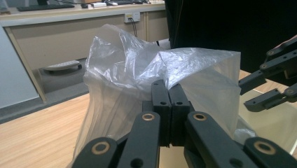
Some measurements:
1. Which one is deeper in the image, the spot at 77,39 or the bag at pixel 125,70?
It would be the spot at 77,39.
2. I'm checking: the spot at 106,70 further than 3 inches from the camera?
Yes.
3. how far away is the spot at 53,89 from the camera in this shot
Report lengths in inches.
About 60.2 inches from the camera.
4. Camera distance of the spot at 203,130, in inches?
The camera is 2.5 inches from the spot at 203,130.
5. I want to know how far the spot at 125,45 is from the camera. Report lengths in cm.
Maybe 15.3 centimetres.
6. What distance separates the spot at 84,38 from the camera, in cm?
Somewhere near 135.3 centimetres.
